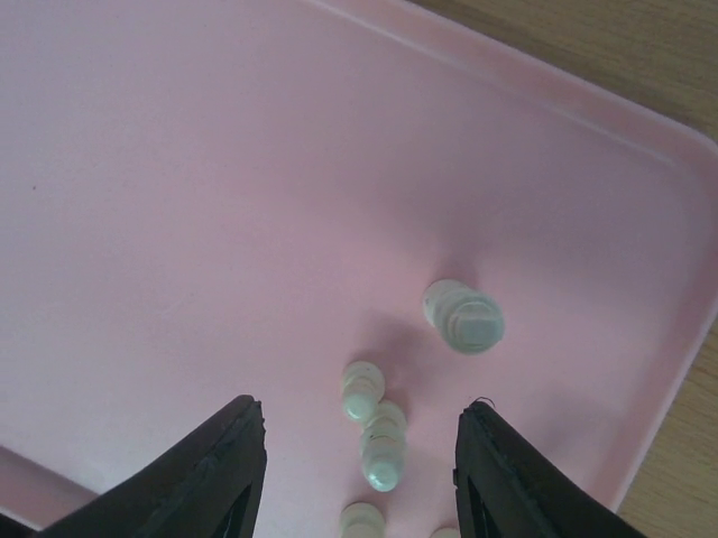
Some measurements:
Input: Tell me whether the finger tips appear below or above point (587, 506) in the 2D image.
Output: above
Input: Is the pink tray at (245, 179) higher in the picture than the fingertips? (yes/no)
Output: yes
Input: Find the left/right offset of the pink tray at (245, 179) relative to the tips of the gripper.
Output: 0.044 metres to the left
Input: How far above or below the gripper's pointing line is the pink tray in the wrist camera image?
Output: 0.031 metres up
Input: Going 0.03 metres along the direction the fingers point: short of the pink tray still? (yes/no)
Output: yes
